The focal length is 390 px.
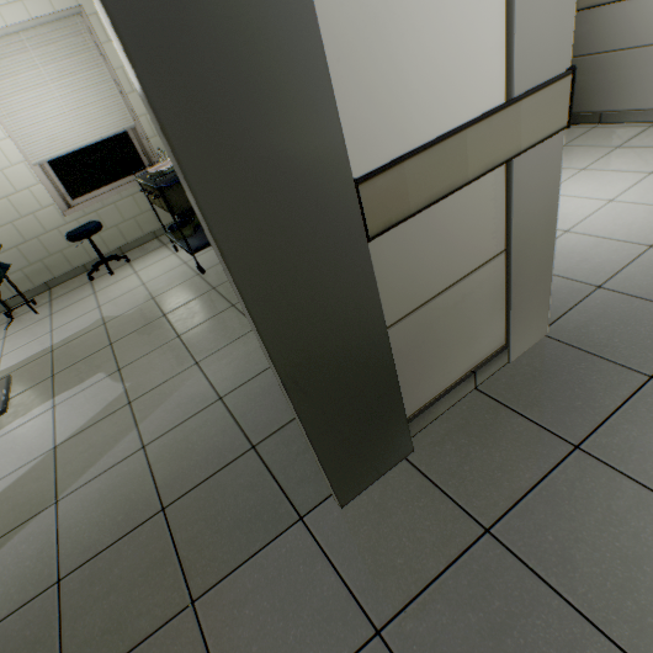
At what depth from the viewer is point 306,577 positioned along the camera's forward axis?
138 cm

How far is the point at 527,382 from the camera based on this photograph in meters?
1.83

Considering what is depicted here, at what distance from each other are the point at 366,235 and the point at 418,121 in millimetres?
360

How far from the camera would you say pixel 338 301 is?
3.83ft

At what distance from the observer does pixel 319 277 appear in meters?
1.10

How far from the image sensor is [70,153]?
484 centimetres

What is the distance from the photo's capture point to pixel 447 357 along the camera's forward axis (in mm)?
1707

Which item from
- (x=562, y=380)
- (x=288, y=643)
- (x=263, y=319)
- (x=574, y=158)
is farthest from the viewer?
(x=574, y=158)

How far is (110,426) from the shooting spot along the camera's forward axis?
2.41 meters

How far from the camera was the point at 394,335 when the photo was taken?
4.83 ft

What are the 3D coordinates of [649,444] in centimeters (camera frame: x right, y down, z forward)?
(119, 44, 146)

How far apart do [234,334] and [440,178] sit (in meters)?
2.00

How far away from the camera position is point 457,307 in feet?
5.30

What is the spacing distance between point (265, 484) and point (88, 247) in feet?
15.6

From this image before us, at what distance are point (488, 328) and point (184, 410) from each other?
175cm

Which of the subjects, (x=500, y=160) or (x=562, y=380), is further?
(x=562, y=380)

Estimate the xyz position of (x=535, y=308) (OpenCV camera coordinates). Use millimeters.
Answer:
(980, -78, 1893)

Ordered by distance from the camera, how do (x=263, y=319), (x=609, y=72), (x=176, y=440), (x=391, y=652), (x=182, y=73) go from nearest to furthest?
(x=182, y=73) < (x=263, y=319) < (x=391, y=652) < (x=176, y=440) < (x=609, y=72)

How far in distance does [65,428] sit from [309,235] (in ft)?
7.95

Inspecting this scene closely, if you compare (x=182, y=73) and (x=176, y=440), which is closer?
(x=182, y=73)

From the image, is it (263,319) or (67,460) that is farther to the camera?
(67,460)

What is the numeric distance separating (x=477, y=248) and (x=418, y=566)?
46.3 inches

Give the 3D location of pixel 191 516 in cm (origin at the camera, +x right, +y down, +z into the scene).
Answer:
(-61, 87, 172)
